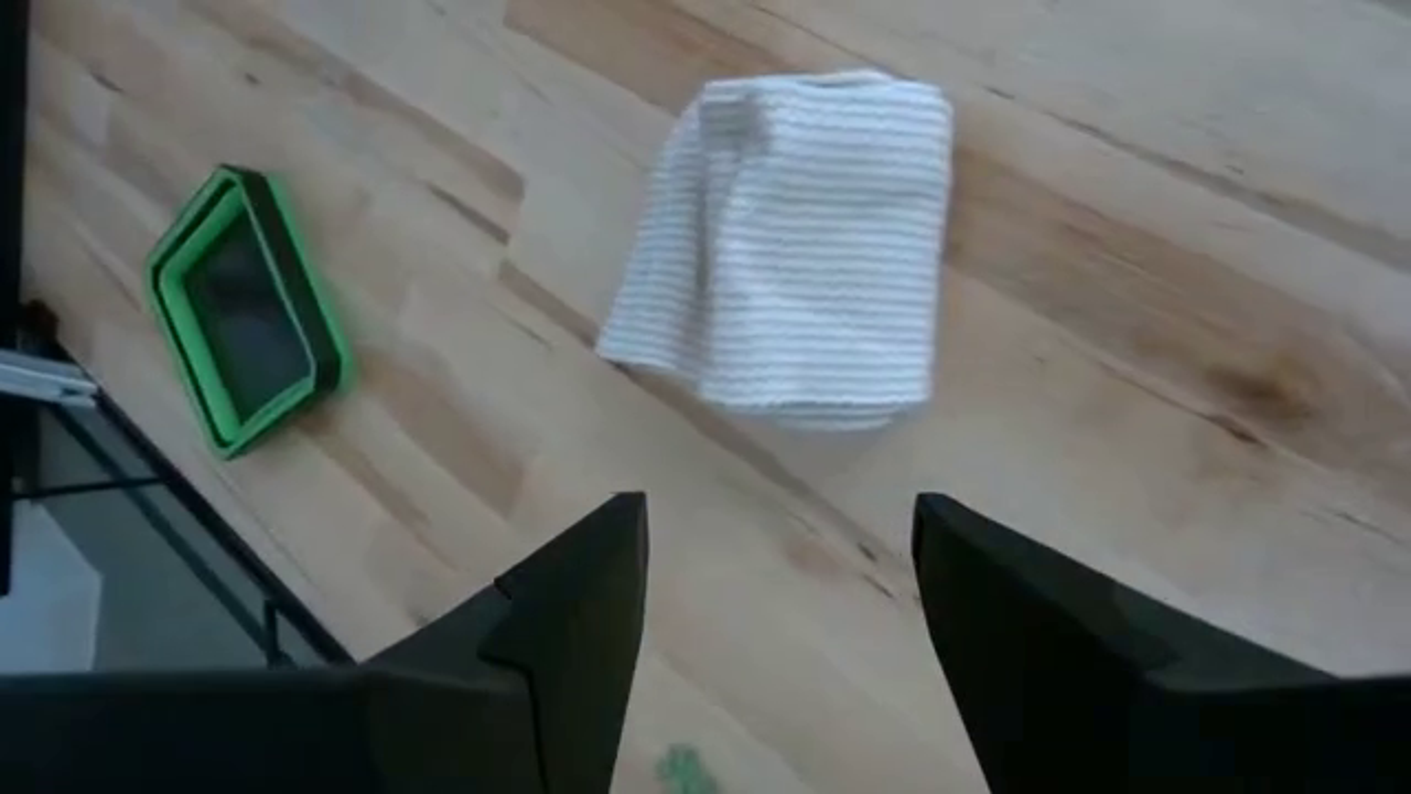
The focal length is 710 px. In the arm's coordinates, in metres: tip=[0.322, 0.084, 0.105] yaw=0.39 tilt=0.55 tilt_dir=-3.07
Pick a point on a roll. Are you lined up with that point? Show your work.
Roll: pixel (790, 243)
Going straight down, the gripper lands at: (952, 399)
Error right in the picture ≈ -0.032 m
Error up in the picture ≈ 0.043 m
Picture right, in the arm's axes = (cos(yaw), sin(yaw)) = (cos(0.39), sin(0.39)) = (0.925, 0.380)
Picture up, in the arm's axes = (-sin(yaw), cos(yaw)) = (-0.380, 0.925)
Move = error right * picture right + error up * picture up = -0.032 * (0.925, 0.380) + 0.043 * (-0.380, 0.925) = (-0.046, 0.028) m
Target = tip + move = (0.322, 0.084) + (-0.046, 0.028) = (0.276, 0.112) m
Distance to move = sqrt((-0.046)^2 + 0.028^2) = 0.054 m
Lined up (within 0.02 m)? 0.054 >= 0.02, so no
